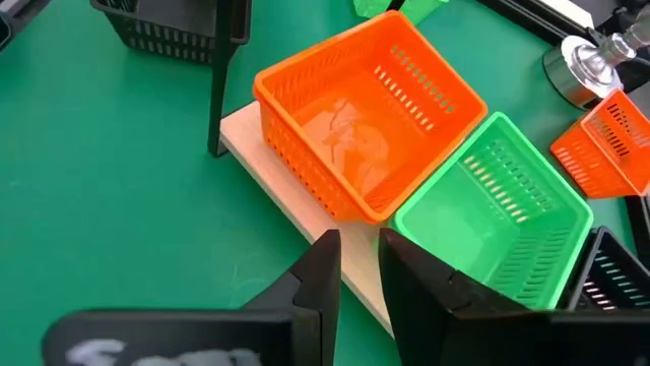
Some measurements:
Input: which way does the black basket at (x=607, y=286) need to move to get to the green basket at (x=498, y=217)? left or right?
Output: left
Input: Compared with the green basket at (x=498, y=217), is the black basket at (x=607, y=286) down or up in the picture?
Output: down
